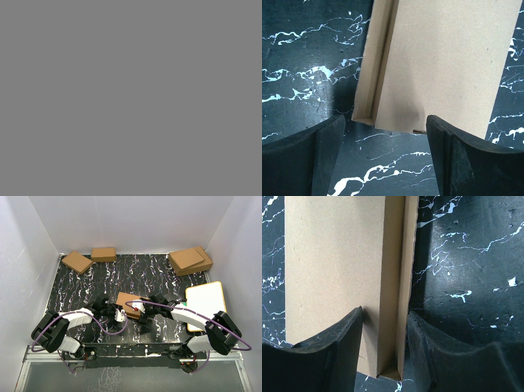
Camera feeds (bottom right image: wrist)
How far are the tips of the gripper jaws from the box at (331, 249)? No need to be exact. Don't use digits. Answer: seventy-six millimetres
